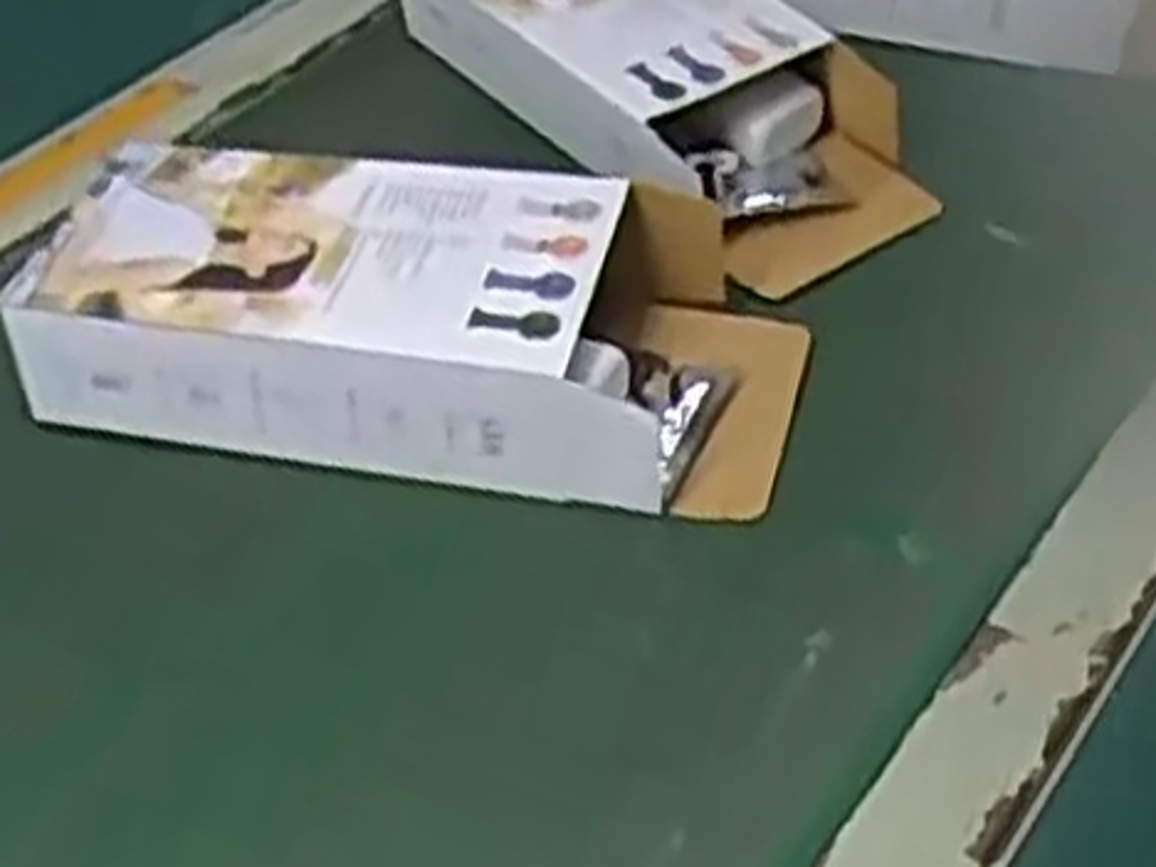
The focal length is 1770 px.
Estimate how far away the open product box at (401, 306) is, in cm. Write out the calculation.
Edges: (7, 280), (801, 392)
Physical size ≈ 27.9 cm
Size in the image = √((801 - 7)² + (392 - 280)²) = 802 px
Depth = focal length × physical size / size in the image = 1770 × 27.9 / 802 = 61.6 cm
